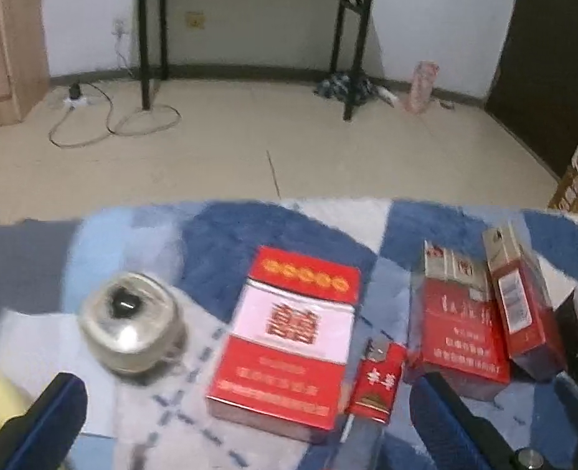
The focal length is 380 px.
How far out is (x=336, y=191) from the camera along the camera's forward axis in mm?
1143

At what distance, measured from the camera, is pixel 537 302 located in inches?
6.88

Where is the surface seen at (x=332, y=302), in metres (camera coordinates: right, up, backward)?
(0.021, -0.032, -0.181)

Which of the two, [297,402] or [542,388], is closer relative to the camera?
[297,402]

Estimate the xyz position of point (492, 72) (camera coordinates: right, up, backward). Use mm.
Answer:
(1251, 990, -1942)

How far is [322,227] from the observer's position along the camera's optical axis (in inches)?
9.93

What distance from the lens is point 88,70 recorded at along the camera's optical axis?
157.4 centimetres

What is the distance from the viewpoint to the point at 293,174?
1.172 m

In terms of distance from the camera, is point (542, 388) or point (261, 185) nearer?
point (542, 388)

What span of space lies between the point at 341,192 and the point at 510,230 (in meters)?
0.943

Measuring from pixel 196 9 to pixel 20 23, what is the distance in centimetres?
79.8

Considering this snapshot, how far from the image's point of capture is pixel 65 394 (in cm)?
8.0

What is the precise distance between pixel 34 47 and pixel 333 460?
1883mm

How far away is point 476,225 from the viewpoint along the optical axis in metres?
0.281

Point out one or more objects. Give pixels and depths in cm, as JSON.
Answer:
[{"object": "round silvery tin", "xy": [132, 321], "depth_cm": 15.3}, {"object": "large red-and-white cigarette carton", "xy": [282, 339], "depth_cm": 16.4}, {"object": "slim red lighter", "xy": [366, 407], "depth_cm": 15.9}]

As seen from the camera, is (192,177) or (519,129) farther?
(519,129)

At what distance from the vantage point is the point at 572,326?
0.186m

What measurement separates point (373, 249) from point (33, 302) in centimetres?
21.1
